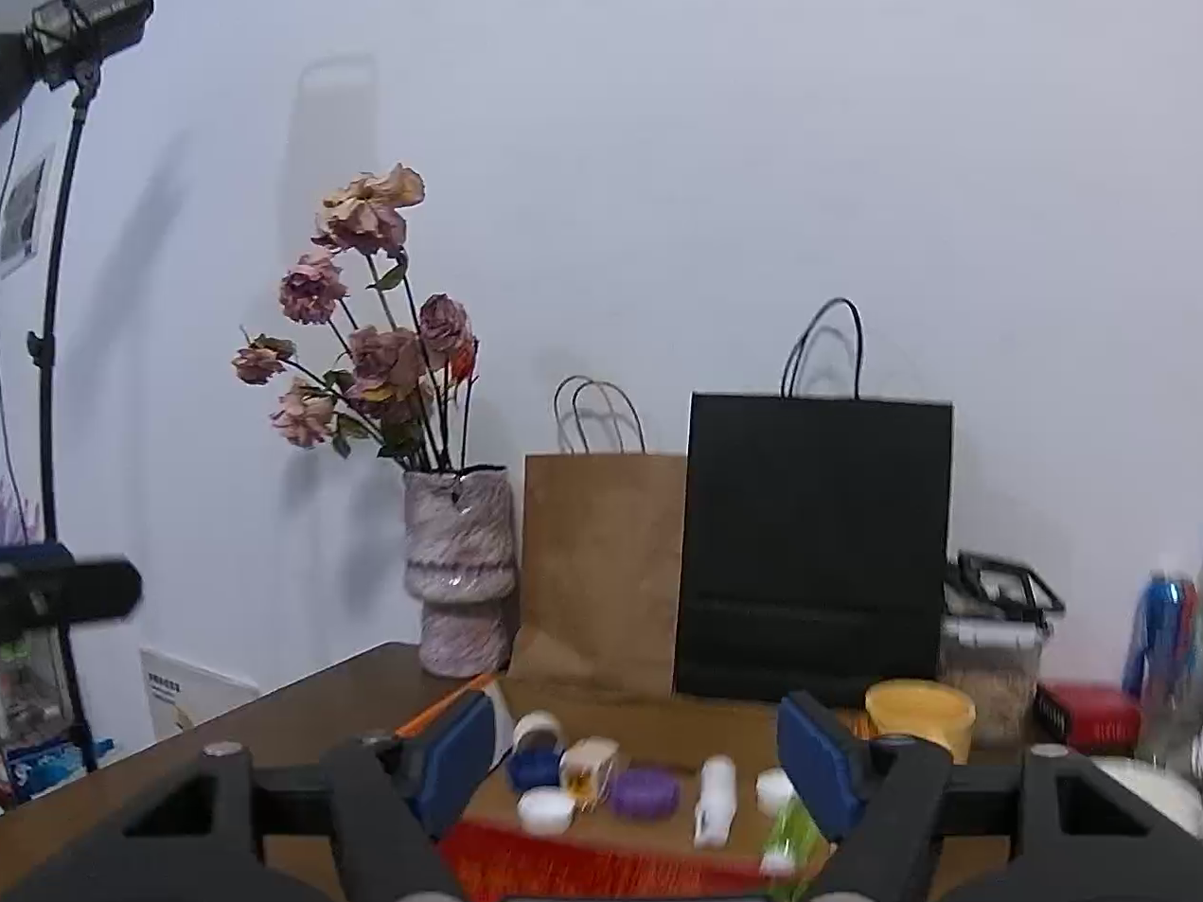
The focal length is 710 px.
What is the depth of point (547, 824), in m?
0.491
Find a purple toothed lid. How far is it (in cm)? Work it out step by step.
Pixel: (645, 789)
Endpoints: (610, 790), (679, 795)
Span in pixels = √((679 − 610)² + (795 − 790)²) = 69 px
True span ≈ 5.4 cm
Depth = focal length × true span / span in pixels = 710 × 5.4 / 69 = 55.6 cm
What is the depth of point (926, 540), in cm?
61.1
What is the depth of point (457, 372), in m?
0.625
